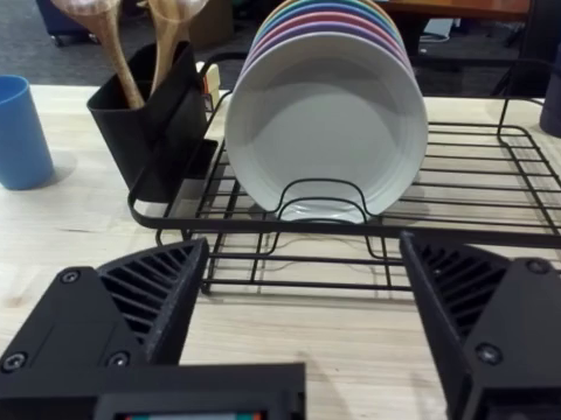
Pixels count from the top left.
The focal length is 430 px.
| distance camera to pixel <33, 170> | 46.5 cm |
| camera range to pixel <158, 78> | 38.7 cm |
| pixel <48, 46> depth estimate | 336.0 cm |
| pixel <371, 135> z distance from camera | 38.4 cm |
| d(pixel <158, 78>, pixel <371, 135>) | 19.8 cm |
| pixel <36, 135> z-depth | 45.4 cm |
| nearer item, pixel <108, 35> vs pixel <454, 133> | pixel <108, 35> |
